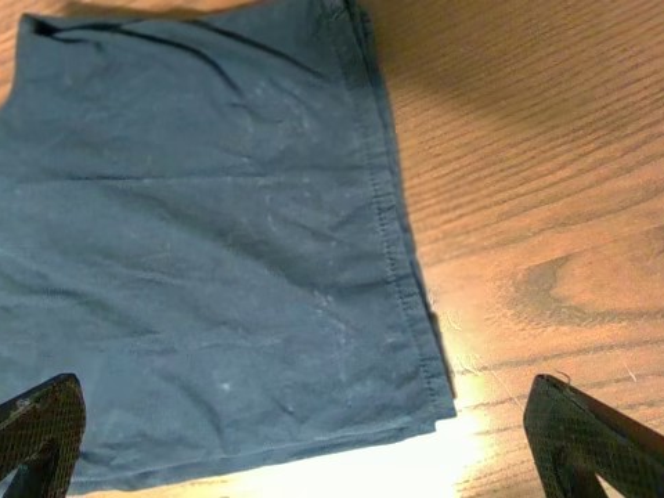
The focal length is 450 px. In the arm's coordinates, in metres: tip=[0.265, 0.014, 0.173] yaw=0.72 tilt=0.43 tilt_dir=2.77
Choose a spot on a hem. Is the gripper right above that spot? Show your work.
Hem: pixel (403, 259)
Where the gripper would land: (366, 288)
Error right in the image ≈ 0.022 m
Error up in the image ≈ 0.019 m
Image right, in the arm's axes = (cos(yaw), sin(yaw)) = (cos(0.72), sin(0.72)) = (0.752, 0.659)
Image up, in the arm's axes = (-sin(yaw), cos(yaw)) = (-0.659, 0.752)
Move = error right * image right + error up * image up = 0.022 * (0.752, 0.659) + 0.019 * (-0.659, 0.752) = (0.004, 0.029) m
Goal = tip + move = (0.265, 0.014) + (0.004, 0.029) = (0.269, 0.043) m
Length of the move = sqrt(0.004^2 + 0.029^2) = 0.029 m
Lined up (within 0.02 m)? 0.029 >= 0.02, so no
